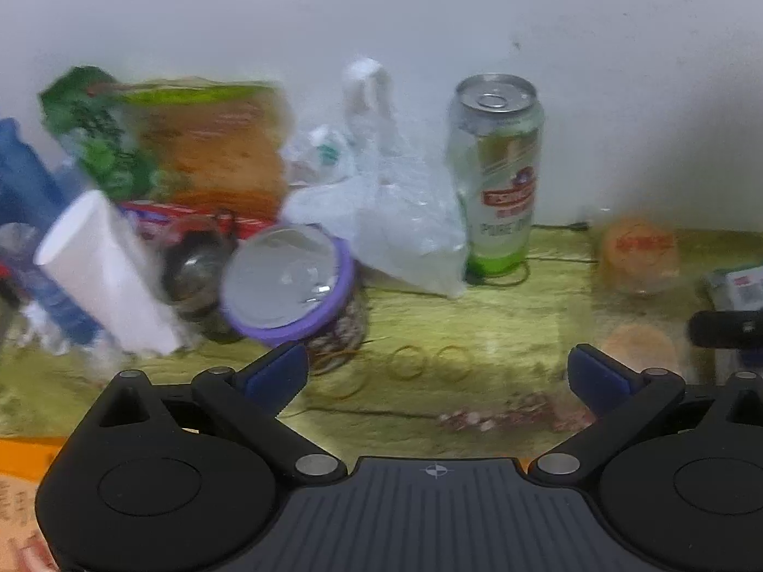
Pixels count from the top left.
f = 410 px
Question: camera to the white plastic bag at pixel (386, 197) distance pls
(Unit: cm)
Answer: It's about 24.9 cm away.

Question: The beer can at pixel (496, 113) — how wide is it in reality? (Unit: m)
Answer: 0.057 m wide.

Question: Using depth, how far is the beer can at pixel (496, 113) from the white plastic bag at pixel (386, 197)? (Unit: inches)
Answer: roughly 3.3 in

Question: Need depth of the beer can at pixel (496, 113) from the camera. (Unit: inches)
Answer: Around 9.2 in.

